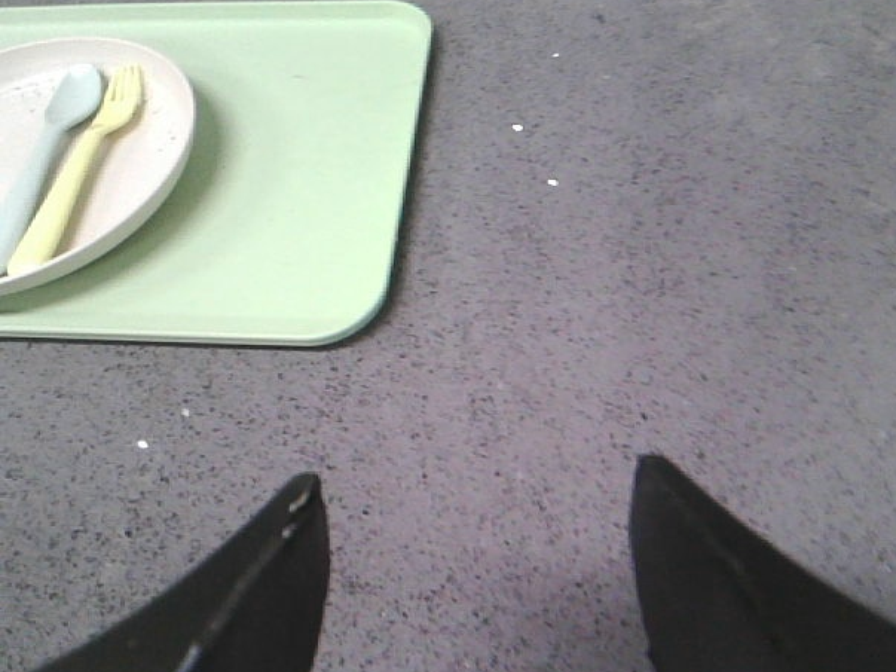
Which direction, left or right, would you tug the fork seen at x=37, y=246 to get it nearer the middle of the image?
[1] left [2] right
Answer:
2
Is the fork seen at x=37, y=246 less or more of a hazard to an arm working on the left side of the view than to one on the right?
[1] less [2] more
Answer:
2
